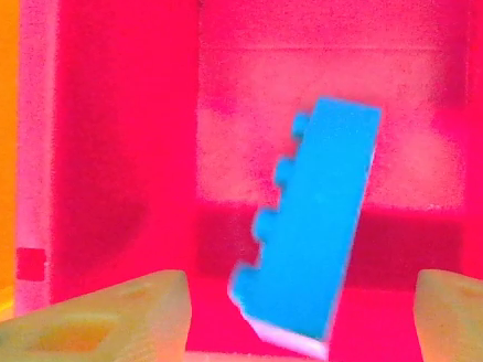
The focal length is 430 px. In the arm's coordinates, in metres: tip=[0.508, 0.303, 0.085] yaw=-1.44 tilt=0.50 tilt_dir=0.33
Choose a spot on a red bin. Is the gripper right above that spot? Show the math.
Red bin: pixel (107, 82)
Going straight down, the gripper lands at: (309, 266)
Gap right in the image ≈ -0.047 m
Gap up in the image ≈ 0.047 m
Image right, in the arm's axes = (cos(yaw), sin(yaw)) = (cos(-1.44), sin(-1.44)) = (0.130, -0.991)
Image up, in the arm's axes = (-sin(yaw), cos(yaw)) = (0.991, 0.130)
Move = gap right × image right + gap up × image up = -0.047 × (0.130, -0.991) + 0.047 × (0.991, 0.130) = (0.040, 0.053) m
New position = tip + move = (0.508, 0.303) + (0.040, 0.053) = (0.548, 0.356) m
Distance to move = √(0.040² + 0.053²) = 0.066 m
Lined up (within 0.02 m)? 0.066 ≥ 0.02, so no
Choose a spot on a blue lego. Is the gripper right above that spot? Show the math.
Blue lego: pixel (314, 209)
Going straight down, the gripper lands at: (309, 266)
Gap right in the image ≈ 0.002 m
Gap up in the image ≈ 0.014 m
Image right, in the arm's axes = (cos(yaw), sin(yaw)) = (cos(-1.44), sin(-1.44)) = (0.130, -0.991)
Image up, in the arm's axes = (-sin(yaw), cos(yaw)) = (0.991, 0.130)
Move = gap right × image right + gap up × image up = 0.002 × (0.130, -0.991) + 0.014 × (0.991, 0.130) = (0.014, 0.000) m
New position = tip + move = (0.508, 0.303) + (0.014, 0.000) = (0.522, 0.303) m
Distance to move = √(0.014² + 0.000²) = 0.014 m
Lined up (within 0.02 m)? 0.014 < 0.02, so yes
